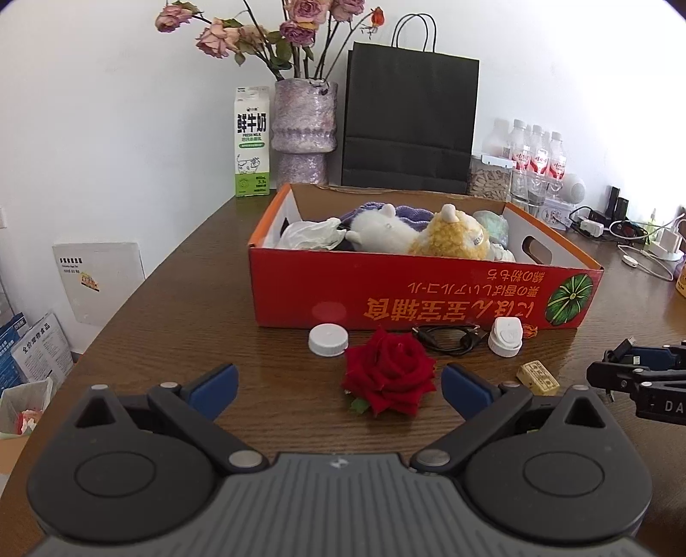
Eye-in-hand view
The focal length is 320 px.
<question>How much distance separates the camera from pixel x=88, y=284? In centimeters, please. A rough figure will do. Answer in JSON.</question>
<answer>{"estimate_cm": 86}</answer>
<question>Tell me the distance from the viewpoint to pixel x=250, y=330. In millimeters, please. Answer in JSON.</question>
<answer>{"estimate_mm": 259}</answer>
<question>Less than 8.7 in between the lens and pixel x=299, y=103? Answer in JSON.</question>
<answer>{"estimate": false}</answer>
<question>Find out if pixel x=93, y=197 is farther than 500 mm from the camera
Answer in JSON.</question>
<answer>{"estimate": true}</answer>
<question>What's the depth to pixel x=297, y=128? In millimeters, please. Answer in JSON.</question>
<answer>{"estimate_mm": 549}</answer>
